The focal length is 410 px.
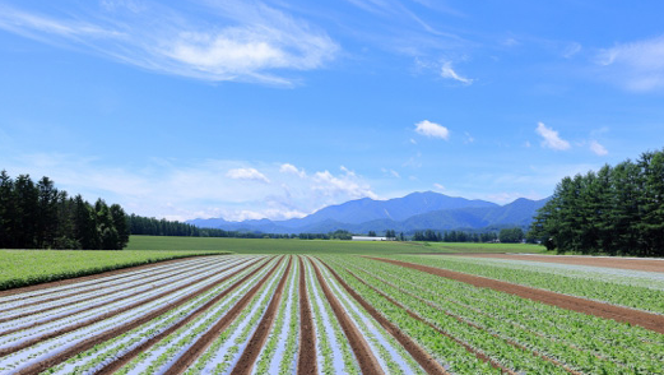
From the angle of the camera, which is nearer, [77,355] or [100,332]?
[77,355]

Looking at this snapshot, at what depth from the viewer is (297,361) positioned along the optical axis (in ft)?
38.4

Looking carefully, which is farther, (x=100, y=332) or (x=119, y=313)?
(x=119, y=313)

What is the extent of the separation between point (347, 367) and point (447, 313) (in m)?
9.16

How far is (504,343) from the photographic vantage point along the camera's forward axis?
13.4 m

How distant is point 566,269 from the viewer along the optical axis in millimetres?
44822

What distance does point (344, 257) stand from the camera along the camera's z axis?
75037mm

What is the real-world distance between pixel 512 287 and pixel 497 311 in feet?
36.4

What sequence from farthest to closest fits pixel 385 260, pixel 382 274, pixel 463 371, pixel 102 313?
pixel 385 260 → pixel 382 274 → pixel 102 313 → pixel 463 371

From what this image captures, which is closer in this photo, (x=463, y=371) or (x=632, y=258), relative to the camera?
(x=463, y=371)

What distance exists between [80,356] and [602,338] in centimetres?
1656

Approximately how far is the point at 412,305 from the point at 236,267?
1154 inches

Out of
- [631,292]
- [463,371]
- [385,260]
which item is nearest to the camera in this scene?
[463,371]

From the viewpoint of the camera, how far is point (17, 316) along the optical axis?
16424 mm

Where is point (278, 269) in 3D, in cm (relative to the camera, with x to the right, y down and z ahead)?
(-589, 899, 4477)

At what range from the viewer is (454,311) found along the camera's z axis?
19046 millimetres

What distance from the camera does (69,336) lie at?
1370 cm

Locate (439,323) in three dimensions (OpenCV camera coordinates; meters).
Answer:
(4.26, 5.41, 16.48)

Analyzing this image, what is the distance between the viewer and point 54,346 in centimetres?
1241

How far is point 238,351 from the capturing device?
40.9 ft

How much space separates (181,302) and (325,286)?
1107cm

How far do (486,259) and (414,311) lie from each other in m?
53.0

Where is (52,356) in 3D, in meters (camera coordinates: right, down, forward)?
(-7.90, 4.77, 11.51)
